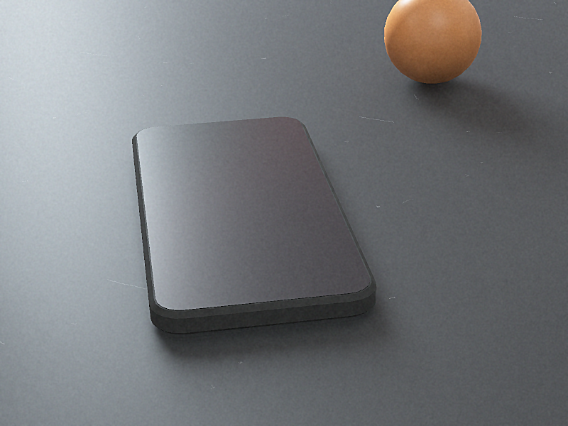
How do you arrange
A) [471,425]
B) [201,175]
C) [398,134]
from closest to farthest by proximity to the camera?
[471,425] → [201,175] → [398,134]

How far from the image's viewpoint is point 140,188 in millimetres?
410

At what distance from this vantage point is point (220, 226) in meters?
0.383

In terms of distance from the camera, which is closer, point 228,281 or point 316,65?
point 228,281

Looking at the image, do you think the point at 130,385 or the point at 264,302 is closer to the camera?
the point at 130,385

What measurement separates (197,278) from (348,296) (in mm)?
47

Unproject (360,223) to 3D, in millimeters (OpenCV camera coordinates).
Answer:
(26, 4, 400)

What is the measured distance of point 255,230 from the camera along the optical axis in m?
0.379

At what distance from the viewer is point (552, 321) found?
343 mm

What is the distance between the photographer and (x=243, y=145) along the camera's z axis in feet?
1.446

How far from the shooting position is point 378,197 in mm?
418

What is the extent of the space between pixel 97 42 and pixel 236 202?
0.694ft

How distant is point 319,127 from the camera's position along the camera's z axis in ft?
1.560

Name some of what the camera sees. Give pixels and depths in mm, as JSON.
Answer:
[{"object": "phone", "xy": [243, 228], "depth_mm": 381}]

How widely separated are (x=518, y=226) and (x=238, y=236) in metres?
0.098

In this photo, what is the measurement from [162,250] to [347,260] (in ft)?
0.194

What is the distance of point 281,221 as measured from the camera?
385 mm

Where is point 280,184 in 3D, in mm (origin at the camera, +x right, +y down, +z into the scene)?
(-1, -10, 410)
